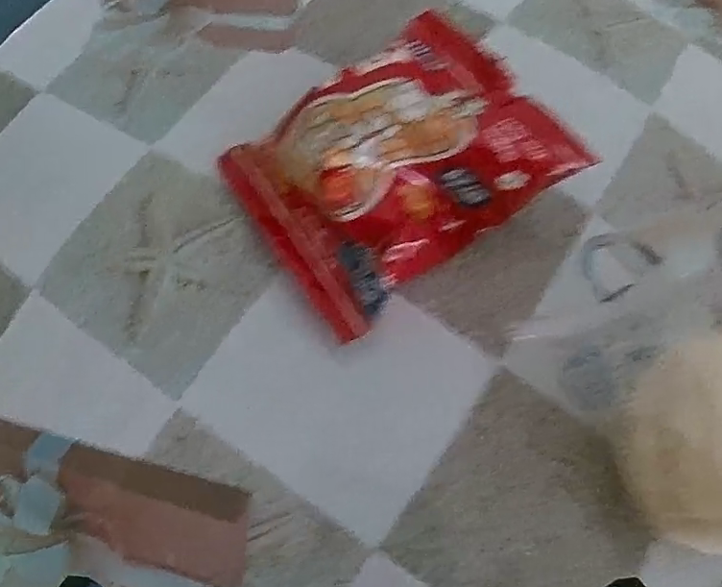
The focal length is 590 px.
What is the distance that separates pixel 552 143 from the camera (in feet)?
0.481

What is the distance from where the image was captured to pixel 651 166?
7.42 inches

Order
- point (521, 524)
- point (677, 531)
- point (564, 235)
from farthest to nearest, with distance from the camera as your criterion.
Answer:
1. point (564, 235)
2. point (521, 524)
3. point (677, 531)

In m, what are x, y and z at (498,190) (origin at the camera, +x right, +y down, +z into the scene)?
(0.037, -0.028, 0.155)

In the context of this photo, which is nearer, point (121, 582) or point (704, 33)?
point (121, 582)

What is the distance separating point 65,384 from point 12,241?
5.9 centimetres

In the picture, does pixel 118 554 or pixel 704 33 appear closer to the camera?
pixel 118 554

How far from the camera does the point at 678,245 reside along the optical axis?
0.580ft

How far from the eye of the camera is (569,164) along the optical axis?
0.146m

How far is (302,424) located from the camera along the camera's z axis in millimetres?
153

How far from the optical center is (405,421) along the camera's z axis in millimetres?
154

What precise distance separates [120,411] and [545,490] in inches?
4.74

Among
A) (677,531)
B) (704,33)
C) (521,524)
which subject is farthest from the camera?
(704,33)

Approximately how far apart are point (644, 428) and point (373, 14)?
176 millimetres

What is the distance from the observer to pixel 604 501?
146 mm

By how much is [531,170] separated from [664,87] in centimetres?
11.0

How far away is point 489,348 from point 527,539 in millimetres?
54

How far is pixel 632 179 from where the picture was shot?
186 millimetres

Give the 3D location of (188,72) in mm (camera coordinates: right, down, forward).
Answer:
(-62, -84, 203)

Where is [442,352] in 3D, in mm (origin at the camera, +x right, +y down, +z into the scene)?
(22, 16, 162)

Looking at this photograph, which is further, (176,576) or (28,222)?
(28,222)

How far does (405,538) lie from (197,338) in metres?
0.080

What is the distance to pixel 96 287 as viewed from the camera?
16.9 cm
